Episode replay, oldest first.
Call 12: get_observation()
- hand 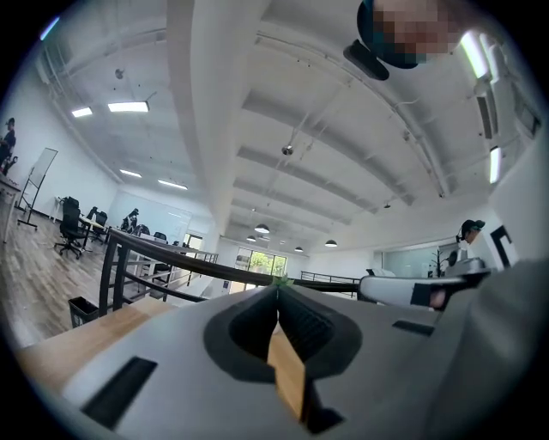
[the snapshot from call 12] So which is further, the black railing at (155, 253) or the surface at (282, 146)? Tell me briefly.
The more distant is the surface at (282, 146).
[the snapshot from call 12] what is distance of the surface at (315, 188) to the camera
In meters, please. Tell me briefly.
4.15 metres from the camera.
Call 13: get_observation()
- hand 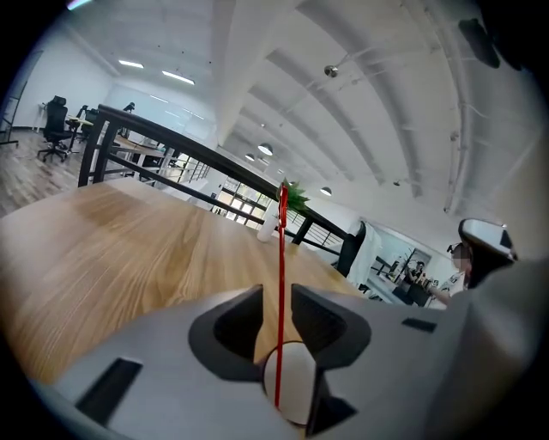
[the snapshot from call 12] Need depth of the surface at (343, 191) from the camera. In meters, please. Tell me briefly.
Maybe 4.01 metres.
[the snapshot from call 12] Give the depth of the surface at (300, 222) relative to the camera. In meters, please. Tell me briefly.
The camera is 6.32 metres from the surface at (300, 222).
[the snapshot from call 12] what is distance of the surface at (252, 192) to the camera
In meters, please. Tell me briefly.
That's 4.76 metres.
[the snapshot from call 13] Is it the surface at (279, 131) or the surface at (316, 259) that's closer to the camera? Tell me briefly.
I'd say the surface at (316, 259).
